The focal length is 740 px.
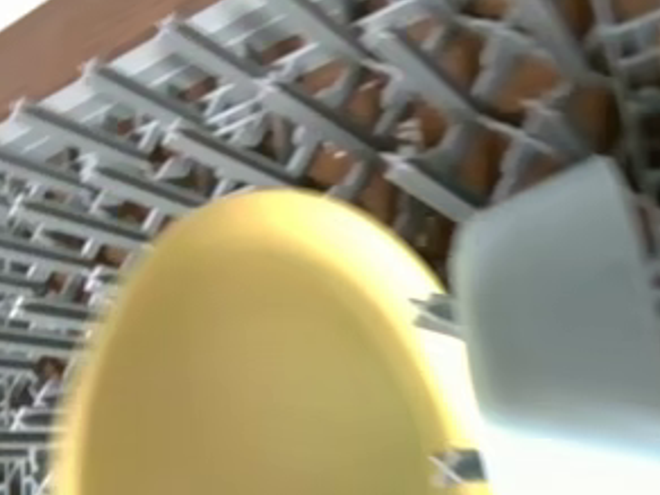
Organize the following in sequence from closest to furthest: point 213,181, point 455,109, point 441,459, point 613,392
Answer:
point 613,392
point 441,459
point 455,109
point 213,181

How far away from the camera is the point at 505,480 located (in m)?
0.182

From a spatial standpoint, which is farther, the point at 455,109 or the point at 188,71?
the point at 188,71

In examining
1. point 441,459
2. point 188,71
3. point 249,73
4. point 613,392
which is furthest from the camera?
point 188,71

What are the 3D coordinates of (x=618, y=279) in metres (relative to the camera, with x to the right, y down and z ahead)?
(0.068, 0.007, 0.167)

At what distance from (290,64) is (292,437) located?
226 millimetres

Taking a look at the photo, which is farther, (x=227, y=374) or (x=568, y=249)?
(x=227, y=374)

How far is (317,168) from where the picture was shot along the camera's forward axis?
0.386 metres

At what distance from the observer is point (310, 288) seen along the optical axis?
0.265 m

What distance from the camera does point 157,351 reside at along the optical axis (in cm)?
21.6

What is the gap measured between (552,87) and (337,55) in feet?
0.368

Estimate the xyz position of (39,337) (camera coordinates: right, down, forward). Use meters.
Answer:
(-0.167, 0.053, 0.443)

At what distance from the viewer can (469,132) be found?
0.335 m

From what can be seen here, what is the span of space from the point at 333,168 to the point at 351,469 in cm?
17.1

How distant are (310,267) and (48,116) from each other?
0.709 ft

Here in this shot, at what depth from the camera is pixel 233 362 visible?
0.782 ft

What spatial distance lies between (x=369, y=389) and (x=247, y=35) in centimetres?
23.8

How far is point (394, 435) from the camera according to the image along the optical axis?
27.2cm

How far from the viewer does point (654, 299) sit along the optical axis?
0.529 feet

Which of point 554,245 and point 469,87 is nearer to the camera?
point 554,245

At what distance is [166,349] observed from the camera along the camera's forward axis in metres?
0.219

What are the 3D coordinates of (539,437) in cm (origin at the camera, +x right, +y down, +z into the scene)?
(5.1, 4.6, 17.2)

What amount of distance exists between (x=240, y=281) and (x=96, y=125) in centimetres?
26.4
